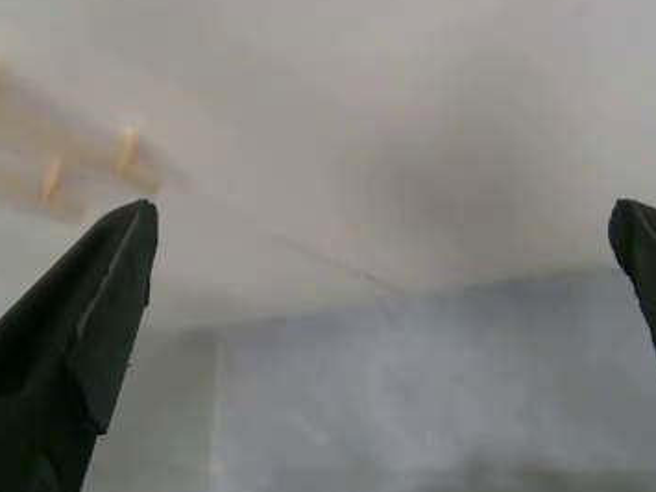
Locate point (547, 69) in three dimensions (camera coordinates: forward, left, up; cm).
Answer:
(27.1, -10.1, 8.1)

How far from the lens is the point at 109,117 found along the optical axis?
0.31 metres

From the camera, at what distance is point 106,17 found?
24.7 centimetres

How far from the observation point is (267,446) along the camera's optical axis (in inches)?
40.34

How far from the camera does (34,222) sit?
0.45 metres

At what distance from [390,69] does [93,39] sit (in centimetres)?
13.1

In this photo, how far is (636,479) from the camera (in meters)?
0.69

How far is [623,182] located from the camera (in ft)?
1.21

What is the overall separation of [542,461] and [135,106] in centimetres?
67.4

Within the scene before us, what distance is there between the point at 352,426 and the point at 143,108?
0.73 metres

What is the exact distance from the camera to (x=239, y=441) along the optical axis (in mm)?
1056

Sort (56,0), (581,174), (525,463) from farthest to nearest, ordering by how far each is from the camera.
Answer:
(525,463) > (581,174) > (56,0)

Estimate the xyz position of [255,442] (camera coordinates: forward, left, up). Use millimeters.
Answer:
(1043, 122, -338)

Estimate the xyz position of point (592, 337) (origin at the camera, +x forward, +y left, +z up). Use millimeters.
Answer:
(749, -332, -115)

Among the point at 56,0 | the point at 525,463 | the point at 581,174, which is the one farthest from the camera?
the point at 525,463

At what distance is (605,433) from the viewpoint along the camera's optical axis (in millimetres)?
722

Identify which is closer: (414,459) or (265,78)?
(265,78)

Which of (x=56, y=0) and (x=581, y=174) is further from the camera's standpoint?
(x=581, y=174)

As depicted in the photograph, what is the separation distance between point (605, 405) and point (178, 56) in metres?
0.67

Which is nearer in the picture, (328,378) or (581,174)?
(581,174)

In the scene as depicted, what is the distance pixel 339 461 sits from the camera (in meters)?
0.93

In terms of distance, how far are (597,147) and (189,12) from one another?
229 mm

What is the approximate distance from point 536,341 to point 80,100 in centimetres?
66.0
